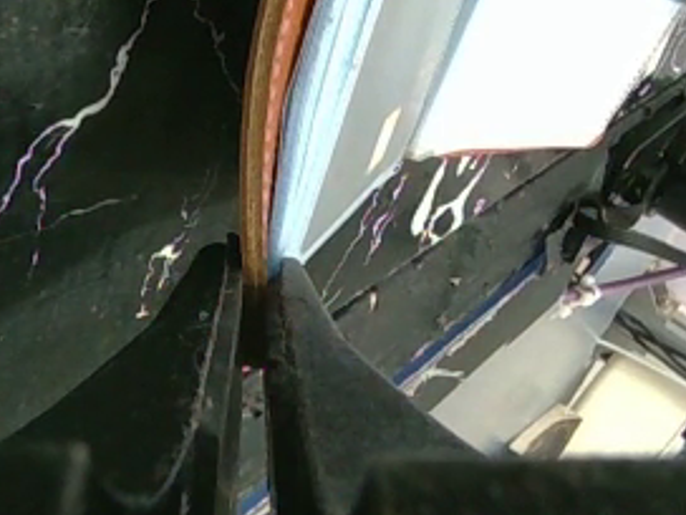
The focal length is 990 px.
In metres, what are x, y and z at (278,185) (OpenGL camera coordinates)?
(-0.008, 0.010, -0.128)

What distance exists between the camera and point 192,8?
0.132 metres

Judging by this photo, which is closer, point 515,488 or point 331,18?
point 515,488

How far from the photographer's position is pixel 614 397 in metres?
0.921

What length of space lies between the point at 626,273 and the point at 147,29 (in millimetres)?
528

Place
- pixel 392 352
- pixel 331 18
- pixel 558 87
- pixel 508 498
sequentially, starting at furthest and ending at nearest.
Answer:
pixel 392 352 > pixel 558 87 > pixel 331 18 > pixel 508 498

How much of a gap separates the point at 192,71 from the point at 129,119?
0.012m

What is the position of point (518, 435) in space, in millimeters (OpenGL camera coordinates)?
(131, -132, -786)

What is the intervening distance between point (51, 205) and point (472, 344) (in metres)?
0.303

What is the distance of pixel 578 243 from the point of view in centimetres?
47.1

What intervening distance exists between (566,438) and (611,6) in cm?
74.3

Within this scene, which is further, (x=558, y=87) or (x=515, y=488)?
(x=558, y=87)

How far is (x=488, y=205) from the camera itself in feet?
1.047

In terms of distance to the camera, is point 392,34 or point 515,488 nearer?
point 515,488

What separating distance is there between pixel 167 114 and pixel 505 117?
82 mm

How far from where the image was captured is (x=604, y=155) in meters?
0.436

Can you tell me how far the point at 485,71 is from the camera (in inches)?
6.99

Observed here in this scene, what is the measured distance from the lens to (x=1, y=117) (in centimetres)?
11.4

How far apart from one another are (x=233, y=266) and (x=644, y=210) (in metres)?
0.385

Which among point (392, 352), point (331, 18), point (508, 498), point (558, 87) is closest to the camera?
point (508, 498)

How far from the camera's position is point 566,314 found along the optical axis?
1.887 ft

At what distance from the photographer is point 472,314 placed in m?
0.397

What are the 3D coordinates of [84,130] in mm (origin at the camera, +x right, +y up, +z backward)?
(-34, 17, -128)
